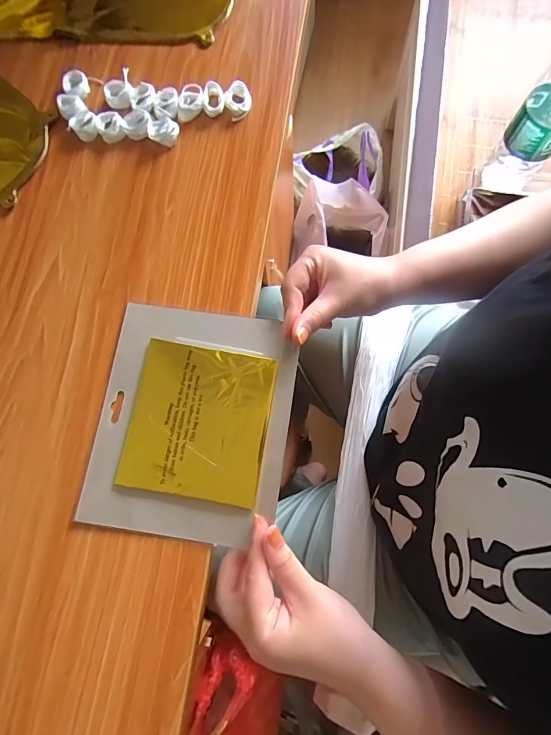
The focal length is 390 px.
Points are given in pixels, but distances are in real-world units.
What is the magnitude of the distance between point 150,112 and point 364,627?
51.0cm

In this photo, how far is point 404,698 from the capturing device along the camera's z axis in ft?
0.876

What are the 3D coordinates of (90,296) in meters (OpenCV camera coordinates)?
(-0.174, -0.067, 0.367)

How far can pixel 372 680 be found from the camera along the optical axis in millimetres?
269

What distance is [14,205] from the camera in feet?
1.292

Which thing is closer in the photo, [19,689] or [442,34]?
[19,689]

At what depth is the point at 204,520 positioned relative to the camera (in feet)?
1.029

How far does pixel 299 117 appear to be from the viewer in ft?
4.422

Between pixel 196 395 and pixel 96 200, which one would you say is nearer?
pixel 196 395

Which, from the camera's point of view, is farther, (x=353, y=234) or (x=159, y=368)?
(x=353, y=234)

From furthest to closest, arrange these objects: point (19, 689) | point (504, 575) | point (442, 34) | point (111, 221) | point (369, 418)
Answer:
point (442, 34) → point (369, 418) → point (111, 221) → point (19, 689) → point (504, 575)

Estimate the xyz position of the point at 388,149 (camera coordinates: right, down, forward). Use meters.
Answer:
(0.372, -0.717, 1.283)

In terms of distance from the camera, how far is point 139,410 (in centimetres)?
33.6

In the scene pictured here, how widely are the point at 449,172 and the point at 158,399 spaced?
0.766 metres

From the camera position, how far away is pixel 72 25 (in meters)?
0.449

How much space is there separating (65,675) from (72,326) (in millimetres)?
285

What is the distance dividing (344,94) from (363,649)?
1.531 meters

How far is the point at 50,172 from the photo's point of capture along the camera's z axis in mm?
403

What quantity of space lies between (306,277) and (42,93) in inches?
13.82

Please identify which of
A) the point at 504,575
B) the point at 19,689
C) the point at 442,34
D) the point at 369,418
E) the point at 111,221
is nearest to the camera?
the point at 504,575

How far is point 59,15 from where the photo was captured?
44.4 cm

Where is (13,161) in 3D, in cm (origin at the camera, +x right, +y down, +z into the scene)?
(-27.4, -21.5, 40.7)

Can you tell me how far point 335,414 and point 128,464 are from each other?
359 mm
